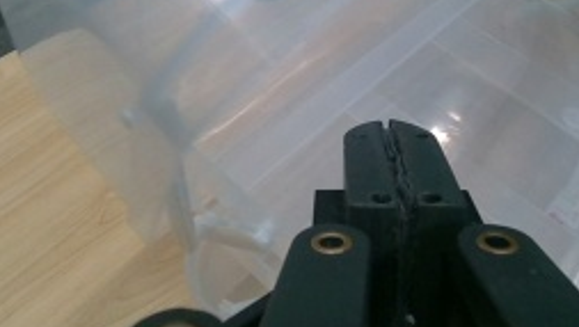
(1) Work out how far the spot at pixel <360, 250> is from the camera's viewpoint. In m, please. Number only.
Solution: 0.072
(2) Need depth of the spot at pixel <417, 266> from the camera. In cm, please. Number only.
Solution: 8.0
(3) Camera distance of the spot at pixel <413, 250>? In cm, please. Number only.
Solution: 8.1
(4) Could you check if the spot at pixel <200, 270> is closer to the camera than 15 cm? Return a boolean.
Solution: False
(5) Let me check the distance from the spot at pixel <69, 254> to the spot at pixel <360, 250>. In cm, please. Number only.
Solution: 32.1
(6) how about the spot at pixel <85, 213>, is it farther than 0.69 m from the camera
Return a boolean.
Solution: False
